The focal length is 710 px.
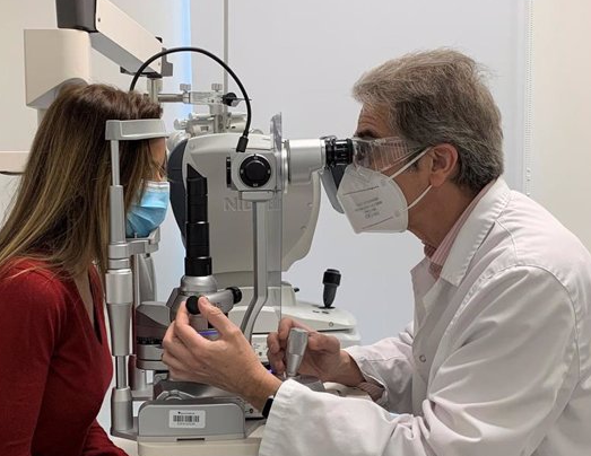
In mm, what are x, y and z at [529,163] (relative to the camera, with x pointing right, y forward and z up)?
(790, 2413, 220)

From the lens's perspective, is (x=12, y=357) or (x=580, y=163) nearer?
(x=12, y=357)

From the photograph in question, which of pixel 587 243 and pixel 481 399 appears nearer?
pixel 481 399

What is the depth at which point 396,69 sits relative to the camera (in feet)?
3.76

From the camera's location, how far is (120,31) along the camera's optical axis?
1241 mm

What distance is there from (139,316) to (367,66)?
5.15 ft

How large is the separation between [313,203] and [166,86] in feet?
3.55

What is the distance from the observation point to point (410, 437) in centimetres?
95

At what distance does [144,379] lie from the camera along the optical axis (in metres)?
1.13

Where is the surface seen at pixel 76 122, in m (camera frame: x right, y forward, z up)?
(-0.35, 1.10, 0.17)

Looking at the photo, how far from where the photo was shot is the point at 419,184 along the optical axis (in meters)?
1.16

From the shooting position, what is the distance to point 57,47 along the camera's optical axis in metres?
1.11

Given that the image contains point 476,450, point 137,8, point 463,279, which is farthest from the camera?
point 137,8

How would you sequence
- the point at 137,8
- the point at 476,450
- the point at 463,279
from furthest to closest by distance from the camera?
the point at 137,8 > the point at 463,279 > the point at 476,450

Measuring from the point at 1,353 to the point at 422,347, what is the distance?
66cm

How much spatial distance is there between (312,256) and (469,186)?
4.26 ft

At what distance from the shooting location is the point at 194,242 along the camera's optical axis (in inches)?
39.4

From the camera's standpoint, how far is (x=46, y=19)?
7.36 ft

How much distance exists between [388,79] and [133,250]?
484 millimetres

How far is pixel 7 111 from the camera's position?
2243 millimetres

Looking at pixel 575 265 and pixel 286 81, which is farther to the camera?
pixel 286 81

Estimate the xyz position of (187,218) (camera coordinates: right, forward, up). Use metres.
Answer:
(-0.16, 1.02, 0.01)

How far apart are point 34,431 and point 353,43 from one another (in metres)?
1.72
